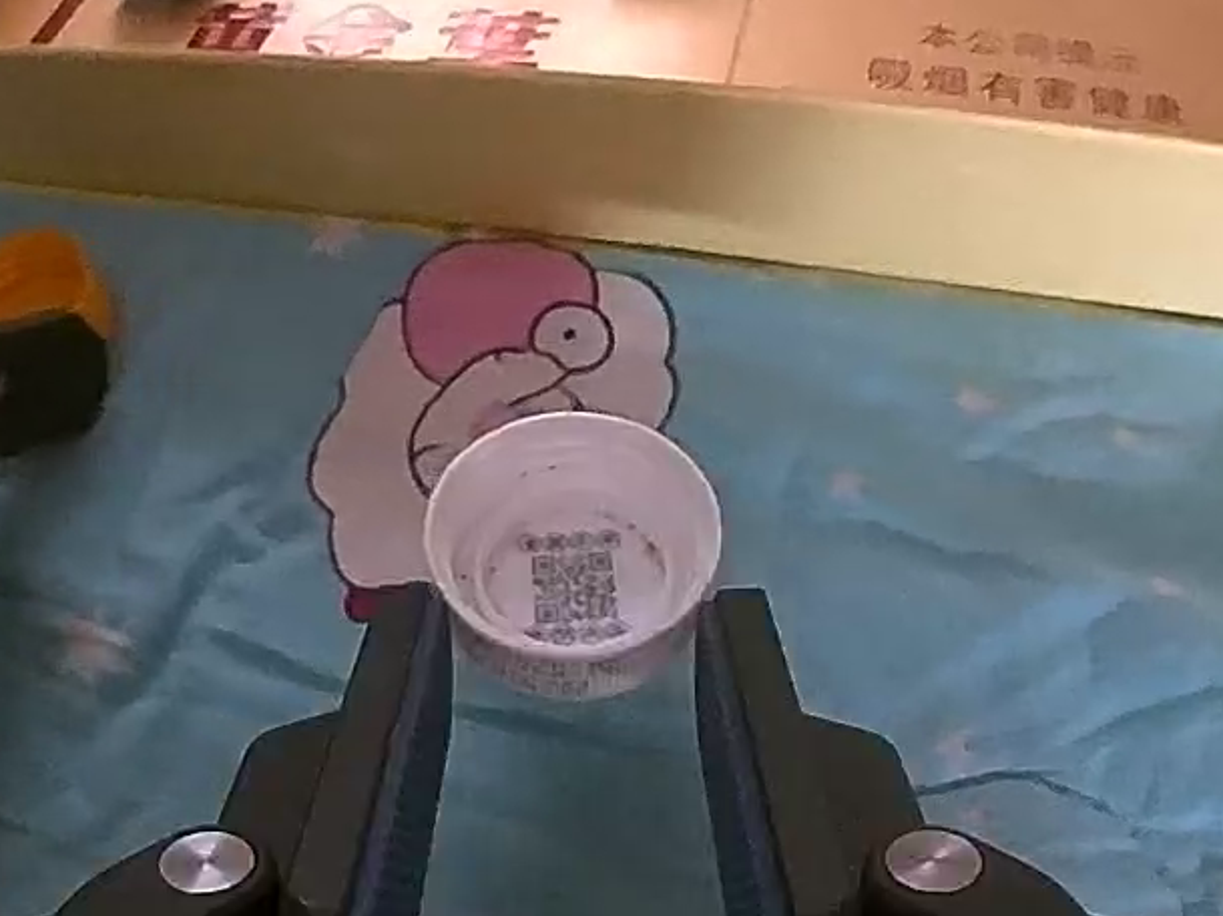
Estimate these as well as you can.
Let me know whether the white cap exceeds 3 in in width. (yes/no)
no
